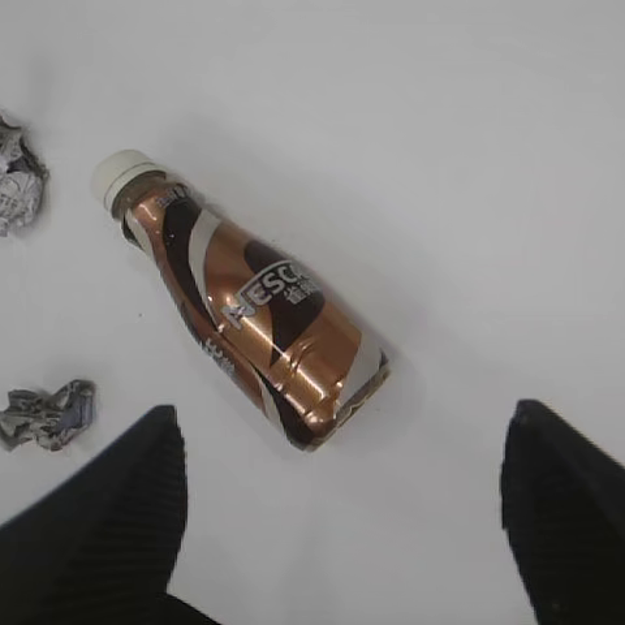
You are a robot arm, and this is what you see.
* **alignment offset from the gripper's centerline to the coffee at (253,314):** left by 3.4 cm, down by 4.8 cm
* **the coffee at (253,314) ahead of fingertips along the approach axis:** 14.0 cm
